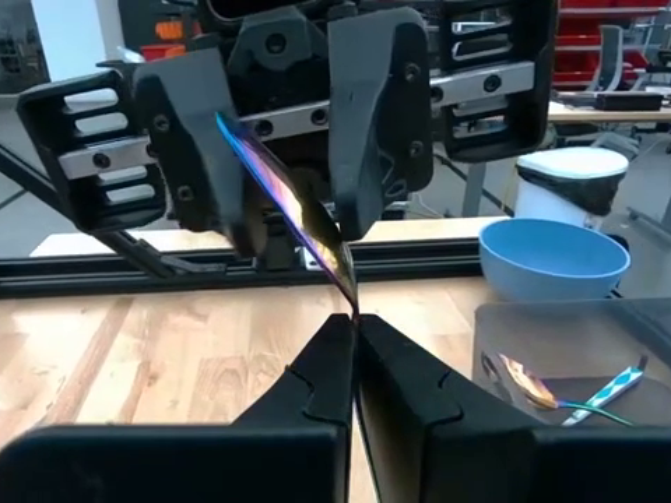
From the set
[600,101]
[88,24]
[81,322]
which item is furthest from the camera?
[88,24]

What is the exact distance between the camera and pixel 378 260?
583 mm

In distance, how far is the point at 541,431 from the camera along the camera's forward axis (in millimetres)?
36

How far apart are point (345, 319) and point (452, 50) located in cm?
11.6

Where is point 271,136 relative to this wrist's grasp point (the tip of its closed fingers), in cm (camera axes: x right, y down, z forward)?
(-2.7, -6.1, 5.4)

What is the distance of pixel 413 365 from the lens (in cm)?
7.7

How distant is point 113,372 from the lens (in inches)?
16.26

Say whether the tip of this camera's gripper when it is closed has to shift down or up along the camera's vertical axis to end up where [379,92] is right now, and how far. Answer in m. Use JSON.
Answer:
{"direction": "up", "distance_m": 0.068}

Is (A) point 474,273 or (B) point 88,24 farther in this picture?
(B) point 88,24

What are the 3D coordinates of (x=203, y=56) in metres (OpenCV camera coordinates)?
(-0.044, -0.065, 0.147)

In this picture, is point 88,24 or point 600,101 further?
point 88,24

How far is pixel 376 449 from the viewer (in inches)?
3.34

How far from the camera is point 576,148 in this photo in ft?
6.945

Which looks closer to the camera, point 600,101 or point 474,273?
point 474,273

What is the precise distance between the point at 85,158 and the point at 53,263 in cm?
47.0

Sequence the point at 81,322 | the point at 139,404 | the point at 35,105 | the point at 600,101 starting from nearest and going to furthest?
the point at 35,105 < the point at 139,404 < the point at 81,322 < the point at 600,101

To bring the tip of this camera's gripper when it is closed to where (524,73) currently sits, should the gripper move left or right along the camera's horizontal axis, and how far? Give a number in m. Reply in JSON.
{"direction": "right", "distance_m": 0.063}

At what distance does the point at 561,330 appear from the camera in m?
0.420

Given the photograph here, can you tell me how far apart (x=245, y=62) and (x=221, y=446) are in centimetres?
15.2

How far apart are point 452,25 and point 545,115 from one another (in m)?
0.047

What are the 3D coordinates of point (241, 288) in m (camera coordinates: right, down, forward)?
(-0.117, 0.045, 0.549)

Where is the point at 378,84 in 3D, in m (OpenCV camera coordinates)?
(0.013, -0.052, 0.141)

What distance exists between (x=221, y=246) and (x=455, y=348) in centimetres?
34.0

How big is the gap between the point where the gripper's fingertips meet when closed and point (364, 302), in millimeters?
421

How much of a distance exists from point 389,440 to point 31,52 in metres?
5.880

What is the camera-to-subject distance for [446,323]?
49.6 cm

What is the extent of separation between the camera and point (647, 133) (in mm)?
3952
